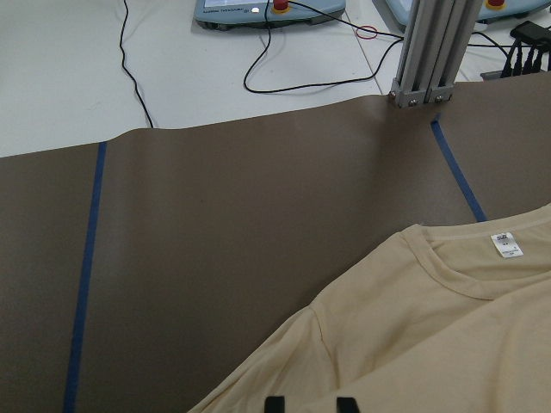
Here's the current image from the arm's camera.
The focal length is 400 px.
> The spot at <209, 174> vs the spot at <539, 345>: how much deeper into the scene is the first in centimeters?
13.0
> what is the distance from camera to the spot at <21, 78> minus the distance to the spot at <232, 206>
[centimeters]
32.8
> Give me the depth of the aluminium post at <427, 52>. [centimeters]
42.3
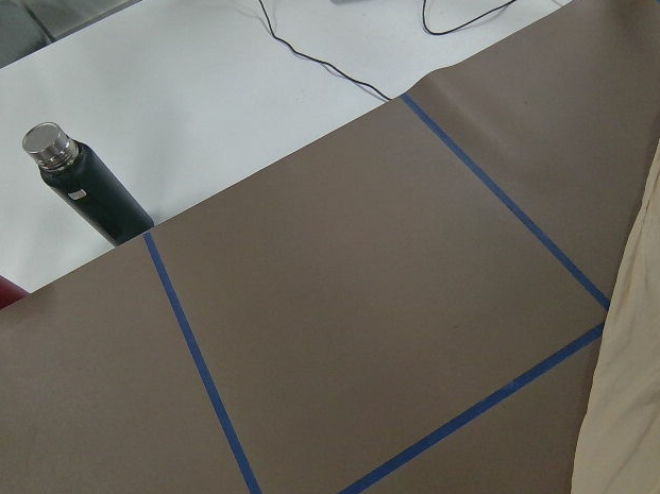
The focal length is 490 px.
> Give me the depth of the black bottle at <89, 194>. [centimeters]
63.7
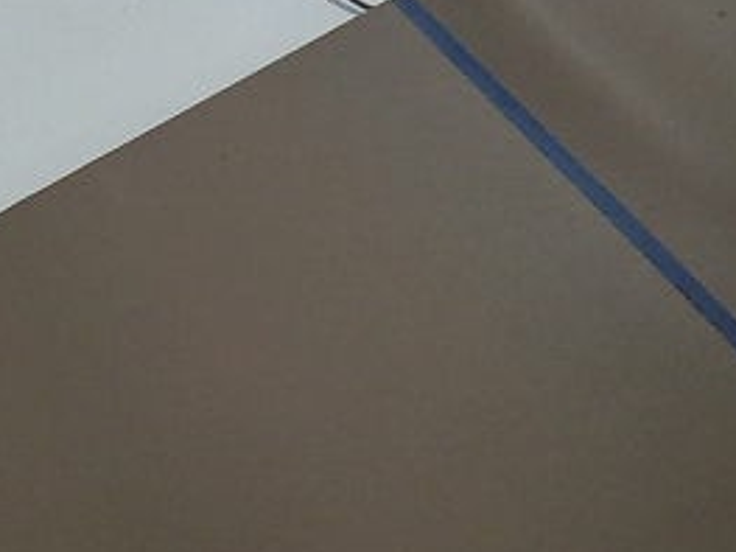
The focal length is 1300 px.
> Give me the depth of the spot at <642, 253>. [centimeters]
62.5
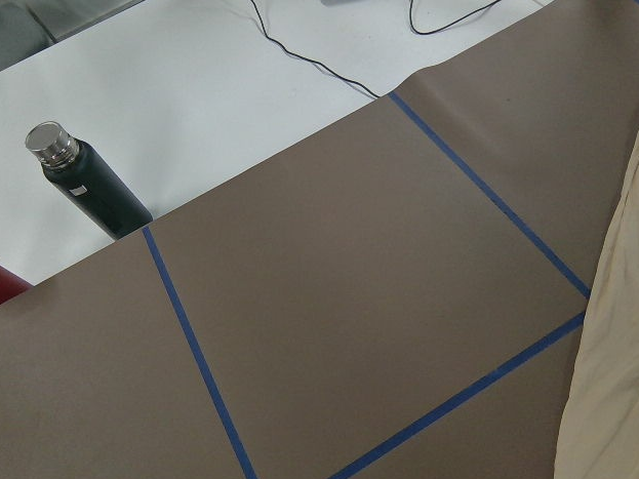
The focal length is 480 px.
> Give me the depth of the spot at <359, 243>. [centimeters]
59.0
